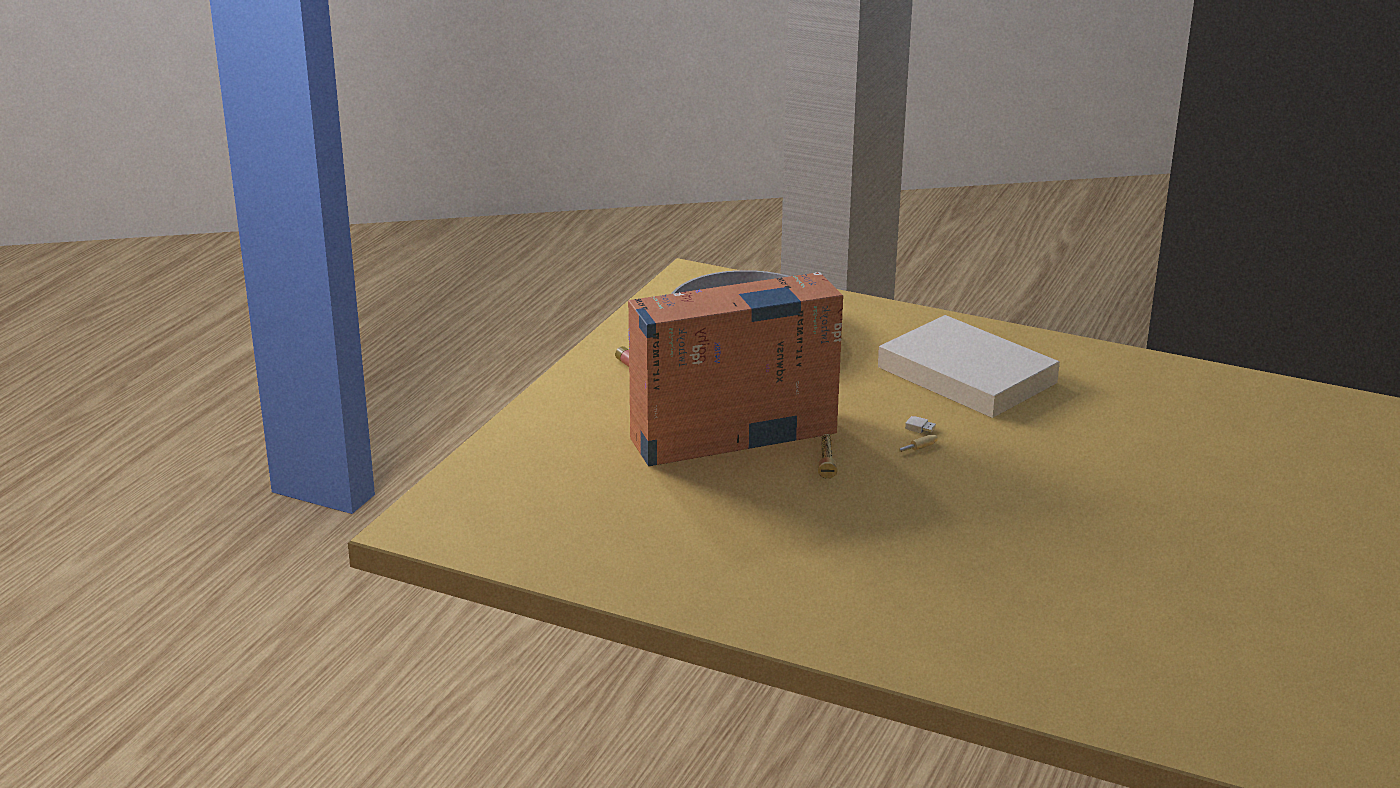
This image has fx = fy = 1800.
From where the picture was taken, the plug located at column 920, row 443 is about 179 cm away.
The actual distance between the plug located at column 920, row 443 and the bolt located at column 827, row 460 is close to 11 cm.
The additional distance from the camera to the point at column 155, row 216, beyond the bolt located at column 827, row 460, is 273 cm.
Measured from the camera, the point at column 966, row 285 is 426 cm away.
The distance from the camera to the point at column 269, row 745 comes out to 277 cm.
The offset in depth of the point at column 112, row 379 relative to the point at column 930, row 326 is 184 cm.
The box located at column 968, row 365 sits 190 cm from the camera.
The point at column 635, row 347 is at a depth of 174 cm.
